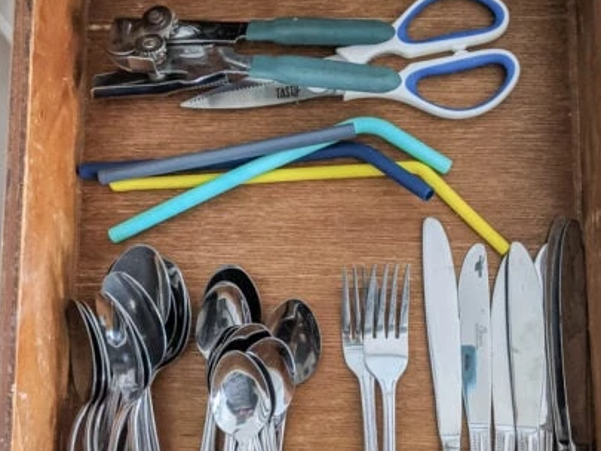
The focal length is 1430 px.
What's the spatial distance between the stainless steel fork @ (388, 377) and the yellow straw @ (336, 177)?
Approximately 123 millimeters
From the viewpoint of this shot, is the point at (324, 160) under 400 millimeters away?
No
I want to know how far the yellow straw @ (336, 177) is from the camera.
Approximately 835 millimeters
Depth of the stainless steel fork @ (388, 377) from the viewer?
Approximately 801 millimeters
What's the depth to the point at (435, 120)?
Approximately 846 millimeters
